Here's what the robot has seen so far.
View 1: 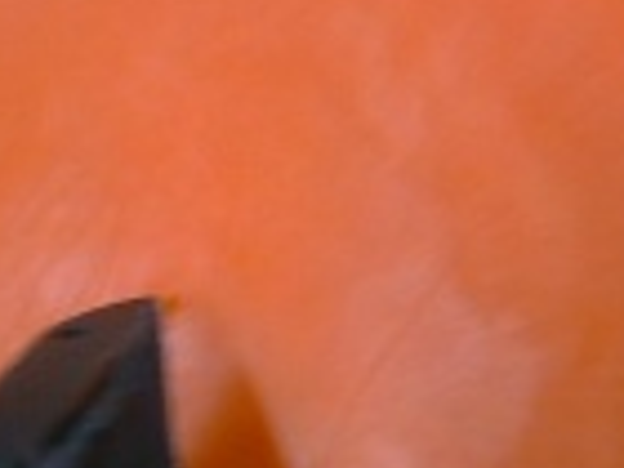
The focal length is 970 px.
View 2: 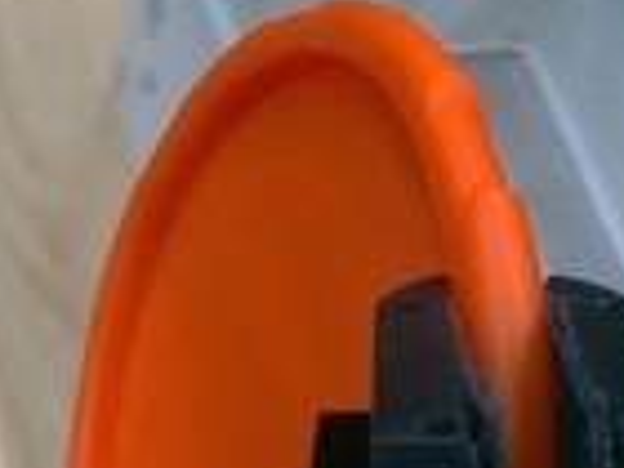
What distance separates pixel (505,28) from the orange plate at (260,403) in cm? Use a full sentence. As the crow flies, pixel (505,28) to the orange plate at (260,403) is 45.9 cm.
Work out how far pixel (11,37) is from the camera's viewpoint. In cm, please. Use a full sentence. As far as I can tell, pixel (11,37) is 54.0 cm from the camera.
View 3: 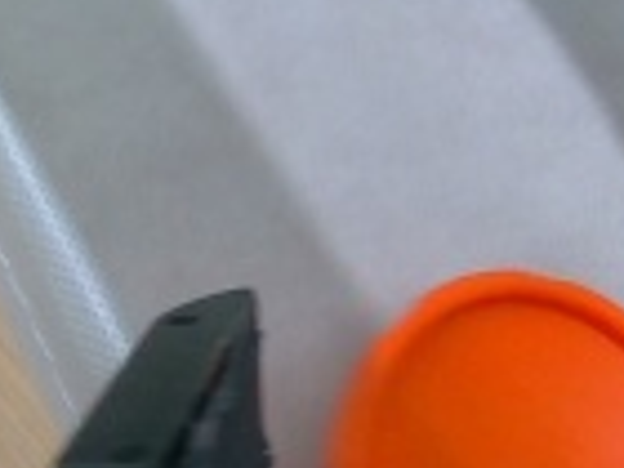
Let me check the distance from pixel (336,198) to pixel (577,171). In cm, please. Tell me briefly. The distance separating pixel (336,198) and pixel (577,171) is roughly 9.0 cm.
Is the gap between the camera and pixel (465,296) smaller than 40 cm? yes
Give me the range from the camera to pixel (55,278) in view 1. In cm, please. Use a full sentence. As far as I can tell, pixel (55,278) in view 1 is 10.5 cm from the camera.
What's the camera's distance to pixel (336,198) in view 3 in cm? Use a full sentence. Looking through the camera, pixel (336,198) in view 3 is about 33.9 cm away.
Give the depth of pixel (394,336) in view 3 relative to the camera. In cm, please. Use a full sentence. In camera coordinates, pixel (394,336) in view 3 has a depth of 30.3 cm.
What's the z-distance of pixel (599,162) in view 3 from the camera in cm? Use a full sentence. The z-distance from the camera to pixel (599,162) in view 3 is 35.3 cm.
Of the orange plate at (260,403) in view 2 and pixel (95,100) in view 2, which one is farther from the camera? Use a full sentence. Out of pixel (95,100) in view 2 and the orange plate at (260,403) in view 2, the one further from the camera is pixel (95,100) in view 2.
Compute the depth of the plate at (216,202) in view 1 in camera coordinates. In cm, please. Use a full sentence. The z-distance from the camera to the plate at (216,202) in view 1 is 10.6 cm.
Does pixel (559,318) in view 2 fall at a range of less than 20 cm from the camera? yes
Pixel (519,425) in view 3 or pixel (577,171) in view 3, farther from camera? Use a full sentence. As for pixel (519,425) in view 3 and pixel (577,171) in view 3, the farther away is pixel (577,171) in view 3.
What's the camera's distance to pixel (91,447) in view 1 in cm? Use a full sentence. The image puts pixel (91,447) in view 1 at a depth of 7.1 cm.
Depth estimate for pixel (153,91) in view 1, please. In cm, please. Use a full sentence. In camera coordinates, pixel (153,91) in view 1 has a depth of 11.5 cm.
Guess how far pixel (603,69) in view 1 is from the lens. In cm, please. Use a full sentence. The camera is separated from pixel (603,69) in view 1 by 10.5 cm.
